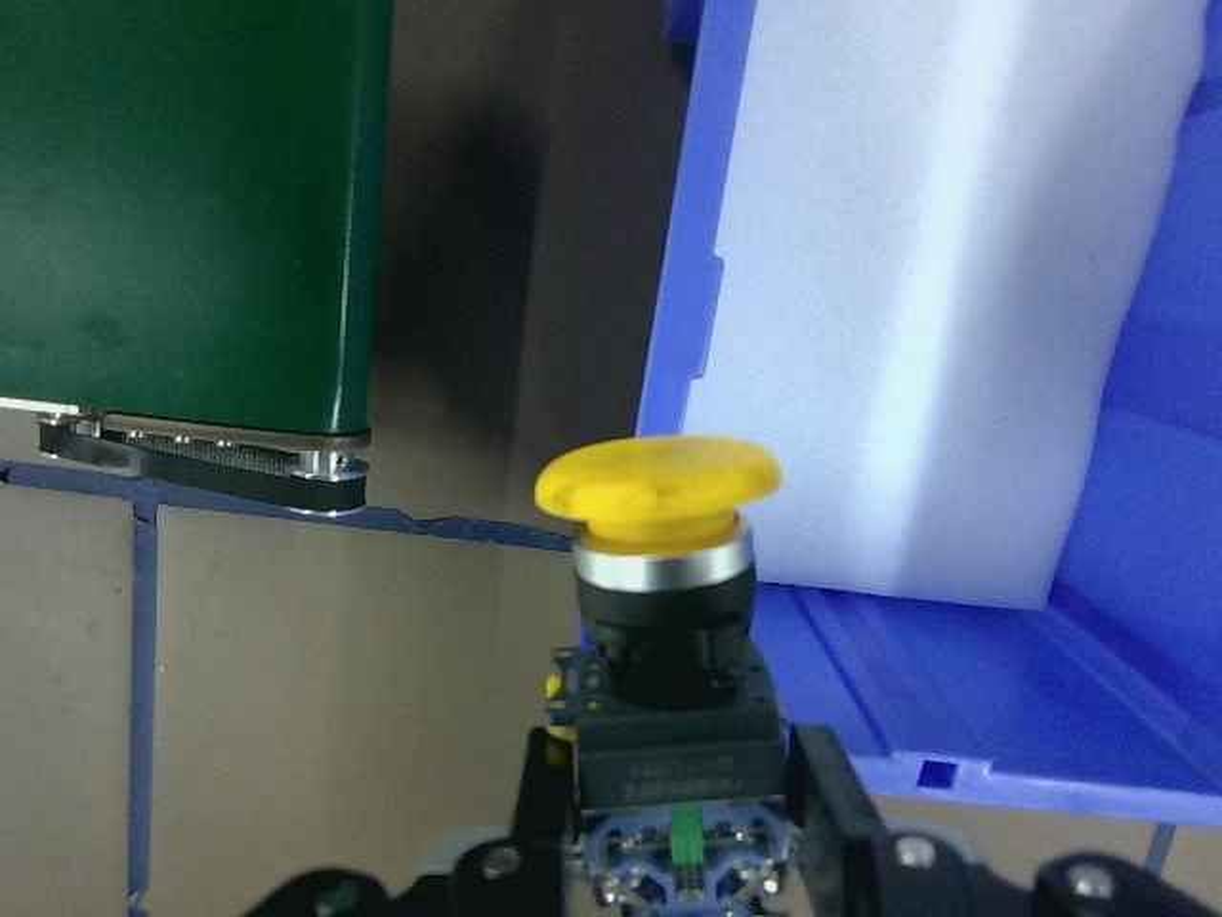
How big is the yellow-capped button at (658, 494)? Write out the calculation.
True size ≈ 3.9 cm
Opposite edges: (535, 494), (766, 494)
Apparent size = 766 − 535 = 231 px
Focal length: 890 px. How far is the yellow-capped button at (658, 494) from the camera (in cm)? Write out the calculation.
Distance from the camera = focal length × true size / apparent size = 890 × 3.9 / 231 = 15.0 cm
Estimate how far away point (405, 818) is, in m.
0.406
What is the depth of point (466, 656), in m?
0.387
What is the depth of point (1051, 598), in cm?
35.9
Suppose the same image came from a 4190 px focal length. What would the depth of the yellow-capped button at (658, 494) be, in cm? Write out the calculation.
Distance from the camera = focal length × true size / apparent size = 4190 × 3.9 / 231 = 70.7 cm
